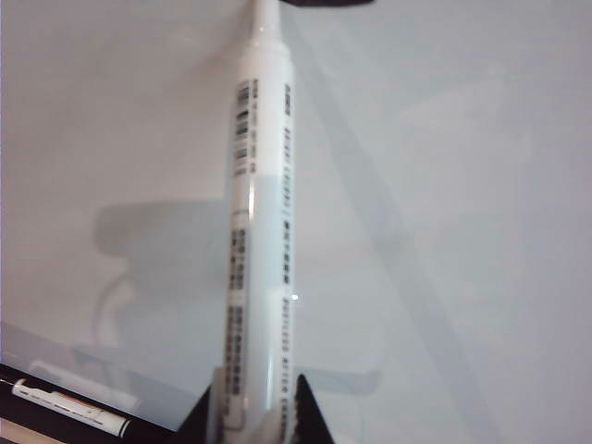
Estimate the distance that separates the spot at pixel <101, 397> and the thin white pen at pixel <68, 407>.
Roughly 3.2 cm.
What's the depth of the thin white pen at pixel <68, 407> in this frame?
It's about 36.1 cm away.
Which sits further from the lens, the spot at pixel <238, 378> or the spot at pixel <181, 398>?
The more distant is the spot at pixel <181, 398>.
